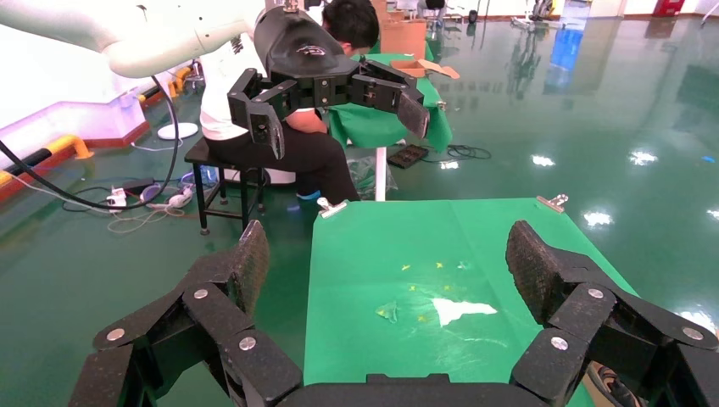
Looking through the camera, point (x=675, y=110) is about 3.25 metres away.
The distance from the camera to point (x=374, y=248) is 0.79 metres.
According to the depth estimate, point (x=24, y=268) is 1.71 metres from the camera.
